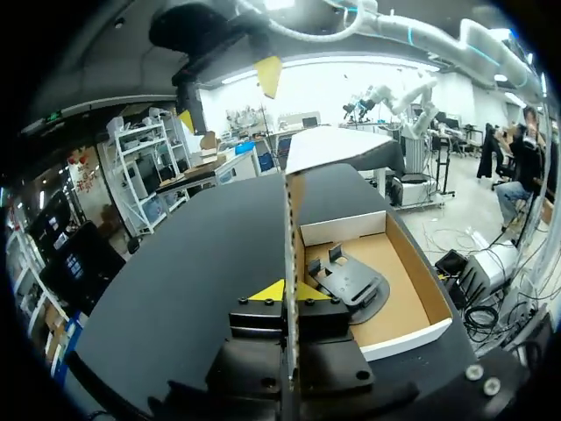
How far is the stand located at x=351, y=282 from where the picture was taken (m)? around 0.191 m
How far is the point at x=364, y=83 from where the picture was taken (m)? around 3.401 m
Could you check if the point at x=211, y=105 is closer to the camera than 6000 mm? yes
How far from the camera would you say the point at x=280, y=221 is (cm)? around 39.6 cm
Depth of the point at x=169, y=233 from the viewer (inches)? around 18.6 in
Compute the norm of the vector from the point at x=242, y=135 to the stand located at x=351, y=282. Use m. around 4.952 m
